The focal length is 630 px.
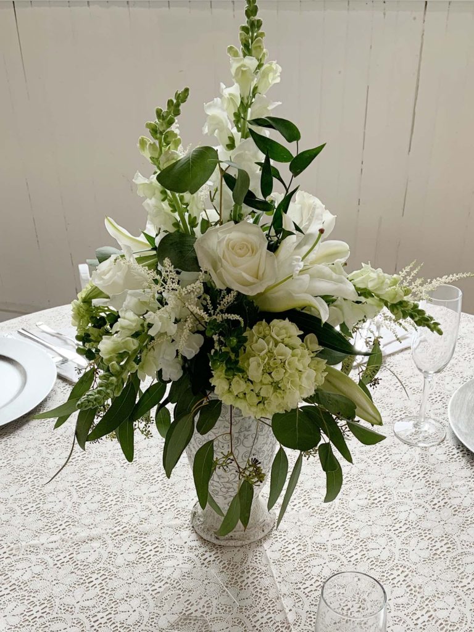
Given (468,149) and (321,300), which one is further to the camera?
(468,149)

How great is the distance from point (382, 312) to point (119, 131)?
1.84 meters

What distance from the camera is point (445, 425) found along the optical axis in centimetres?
106

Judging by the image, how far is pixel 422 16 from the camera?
2.03 m

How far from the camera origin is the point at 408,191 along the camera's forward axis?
7.60ft

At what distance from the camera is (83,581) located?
0.81m

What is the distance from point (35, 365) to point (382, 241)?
5.19ft

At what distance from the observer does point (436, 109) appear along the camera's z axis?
7.11 feet

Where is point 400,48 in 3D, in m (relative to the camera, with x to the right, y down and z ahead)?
(0.54, -0.89, 2.10)

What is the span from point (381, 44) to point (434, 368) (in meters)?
1.48

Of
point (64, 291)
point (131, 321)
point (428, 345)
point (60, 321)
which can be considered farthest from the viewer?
point (64, 291)

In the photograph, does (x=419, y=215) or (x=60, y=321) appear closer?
(x=60, y=321)

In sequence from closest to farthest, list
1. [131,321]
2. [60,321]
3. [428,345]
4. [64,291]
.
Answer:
1. [131,321]
2. [428,345]
3. [60,321]
4. [64,291]

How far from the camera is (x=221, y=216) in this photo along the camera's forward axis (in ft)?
2.41

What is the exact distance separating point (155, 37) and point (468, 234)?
1332 mm

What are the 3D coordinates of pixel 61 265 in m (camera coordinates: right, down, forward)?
(-0.75, -0.22, 2.71)

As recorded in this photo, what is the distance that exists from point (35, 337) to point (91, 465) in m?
0.40

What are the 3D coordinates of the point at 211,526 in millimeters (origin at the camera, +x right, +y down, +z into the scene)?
(-35, 291, 875)

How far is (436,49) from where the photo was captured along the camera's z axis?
81.7 inches

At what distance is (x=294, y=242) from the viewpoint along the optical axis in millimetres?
690

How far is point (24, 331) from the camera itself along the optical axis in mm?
1334

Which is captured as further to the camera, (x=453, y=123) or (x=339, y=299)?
(x=453, y=123)

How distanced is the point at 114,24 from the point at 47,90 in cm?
37
